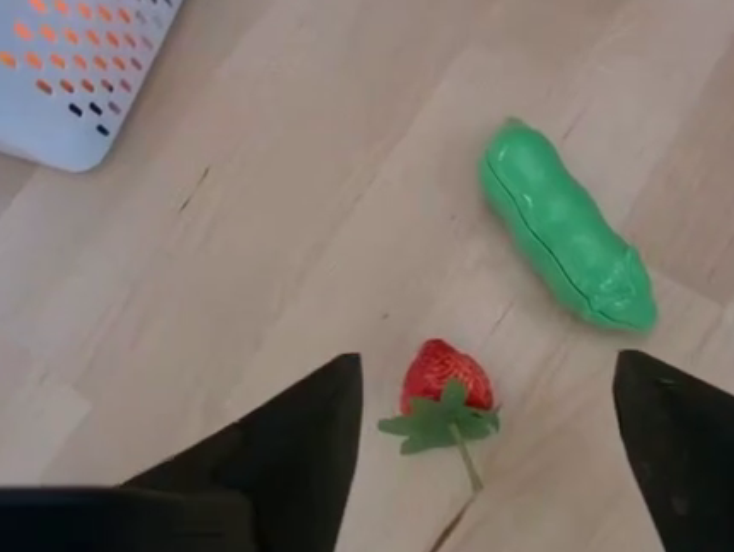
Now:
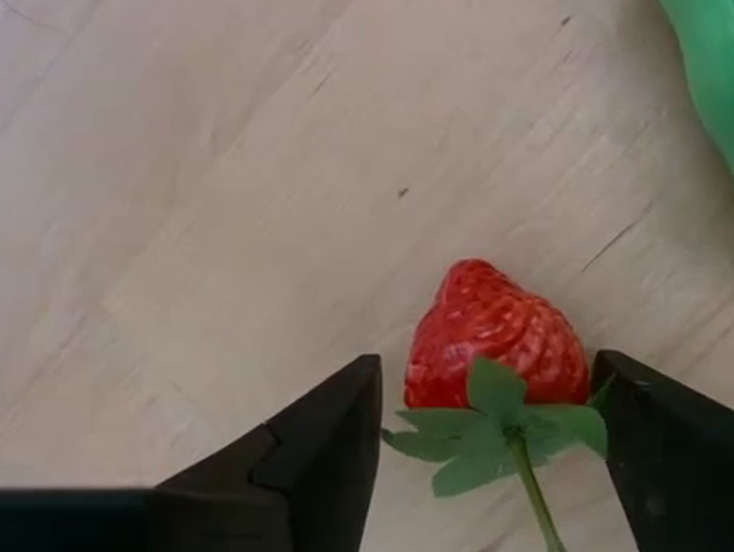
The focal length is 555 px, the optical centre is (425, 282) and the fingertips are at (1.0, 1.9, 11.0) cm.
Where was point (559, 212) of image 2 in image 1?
[469, 311]
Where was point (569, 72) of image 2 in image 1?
[460, 241]
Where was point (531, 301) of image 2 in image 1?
[460, 355]
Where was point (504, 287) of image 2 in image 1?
[448, 350]
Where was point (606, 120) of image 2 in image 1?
[481, 262]
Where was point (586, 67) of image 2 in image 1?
[467, 238]
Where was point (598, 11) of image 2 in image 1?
[469, 210]
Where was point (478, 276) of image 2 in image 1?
[436, 345]
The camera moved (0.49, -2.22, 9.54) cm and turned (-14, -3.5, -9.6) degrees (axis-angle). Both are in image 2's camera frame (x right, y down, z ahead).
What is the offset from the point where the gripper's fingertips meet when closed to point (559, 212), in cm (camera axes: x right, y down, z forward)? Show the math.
Match in image 1: (469, 311)
Lens distortion: small
With the camera's turn undone = (469, 311) rotated by (14, 3.5, 9.6) degrees = (510, 184)
Parallax in x = 510 - 559 = -49 px
Pixels from centre = 510 - 425 = 85 px
Depth = (focal length * move right - pixels from centre * move ahead) / parallax = (555 * 0.49 - 85 * 9.54) / (-49) = (271.95 - 810.9) / (-49) = -538.95 / (-49) = 11.0 cm
Right of the camera = (x - centre x) * depth / focal length = (559 - 425) * 11.0 / 555 = 2.7 cm
Down from the camera = (y - centre y) * depth / focal length = (212 - 282) * 11.0 / 555 = -1.4 cm
From the fingertips = (right, down, depth) - fingertips = (2.7, -1.4, 11.0) - (1.0, 1.9, 11.0) = (1.7, -3.3, 0.0) cm
Between the fingers? no
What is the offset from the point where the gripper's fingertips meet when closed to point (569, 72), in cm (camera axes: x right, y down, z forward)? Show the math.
Match in image 1: (460, 241)
Lens distortion: small
With the camera's turn undone = (460, 241) rotated by (14, 3.5, 9.6) degrees = (515, 109)
Parallax in x = 515 - 569 = -54 px
Pixels from centre = 515 - 425 = 90 px
Depth = (focal length * move right - pixels from centre * move ahead) / parallax = (555 * 0.49 - 90 * 9.54) / (-54) = (271.95 - 858.6) / (-54) = -586.65 / (-54) = 10.9 cm
Right of the camera = (x - centre x) * depth / focal length = (569 - 425) * 10.9 / 555 = 2.8 cm
Down from the camera = (y - centre y) * depth / focal length = (72 - 282) * 10.9 / 555 = -4.1 cm
From the fingertips = (right, down, depth) - fingertips = (2.8, -4.1, 10.9) - (1.0, 1.9, 11.0) = (1.8, -6.0, -0.1) cm
Between the fingers? no
